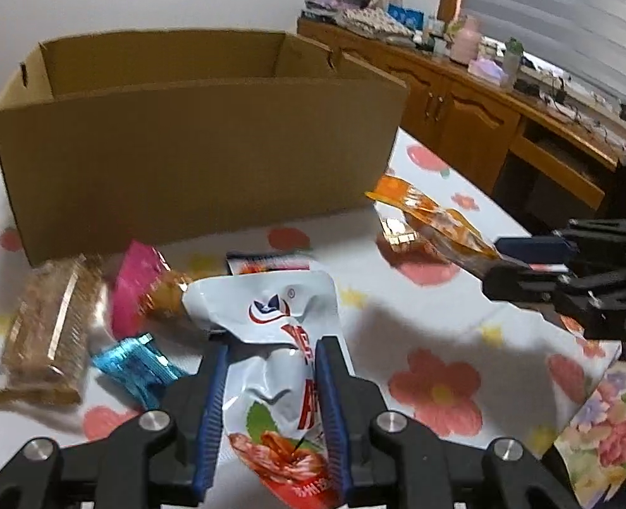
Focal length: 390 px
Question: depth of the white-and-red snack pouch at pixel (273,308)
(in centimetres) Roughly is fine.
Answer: 12 centimetres

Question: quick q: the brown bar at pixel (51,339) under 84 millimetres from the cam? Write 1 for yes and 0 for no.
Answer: 0

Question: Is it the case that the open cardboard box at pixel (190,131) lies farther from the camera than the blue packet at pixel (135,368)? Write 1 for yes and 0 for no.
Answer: 1

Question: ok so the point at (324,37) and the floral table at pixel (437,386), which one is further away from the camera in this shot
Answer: The point at (324,37)

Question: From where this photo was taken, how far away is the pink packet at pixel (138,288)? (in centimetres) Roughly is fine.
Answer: 21 centimetres

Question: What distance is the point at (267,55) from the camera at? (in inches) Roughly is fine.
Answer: 17 inches

